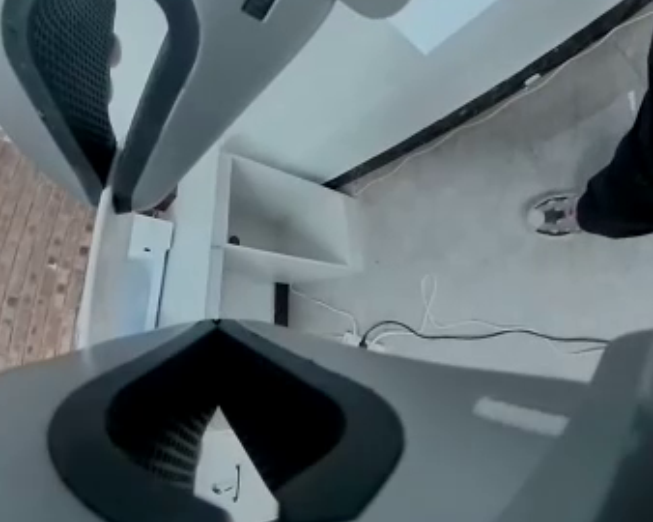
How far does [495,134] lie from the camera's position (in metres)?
0.93

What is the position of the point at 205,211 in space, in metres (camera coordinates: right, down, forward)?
(-0.328, -0.129, 0.750)

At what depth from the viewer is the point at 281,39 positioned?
0.07m

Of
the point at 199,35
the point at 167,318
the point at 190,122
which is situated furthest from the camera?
the point at 167,318

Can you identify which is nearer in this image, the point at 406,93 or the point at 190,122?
the point at 190,122

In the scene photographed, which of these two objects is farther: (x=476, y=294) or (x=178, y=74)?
(x=476, y=294)

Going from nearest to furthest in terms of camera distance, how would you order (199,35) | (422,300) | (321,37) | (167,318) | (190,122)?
(199,35) → (190,122) → (321,37) → (167,318) → (422,300)

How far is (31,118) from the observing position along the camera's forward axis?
2.15 inches

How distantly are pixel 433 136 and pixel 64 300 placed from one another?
1530mm

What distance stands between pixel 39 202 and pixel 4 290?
383mm

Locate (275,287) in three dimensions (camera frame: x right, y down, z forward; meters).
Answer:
(-0.239, 0.129, 1.420)

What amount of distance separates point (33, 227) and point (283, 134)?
1035 millimetres

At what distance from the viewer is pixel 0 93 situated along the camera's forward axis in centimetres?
4.3

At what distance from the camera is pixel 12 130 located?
5.4 centimetres

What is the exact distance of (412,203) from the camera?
3.672 feet

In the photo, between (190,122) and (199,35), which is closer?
(199,35)

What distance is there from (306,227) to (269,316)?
0.46 meters

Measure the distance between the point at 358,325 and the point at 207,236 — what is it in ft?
2.40

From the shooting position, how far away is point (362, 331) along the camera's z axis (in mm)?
1202

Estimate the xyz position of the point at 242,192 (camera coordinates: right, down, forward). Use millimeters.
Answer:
(-309, -254, 1048)

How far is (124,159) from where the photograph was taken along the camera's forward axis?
0.08m

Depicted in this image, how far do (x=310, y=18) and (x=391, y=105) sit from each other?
94.3 cm

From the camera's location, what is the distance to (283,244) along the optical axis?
132.5 centimetres
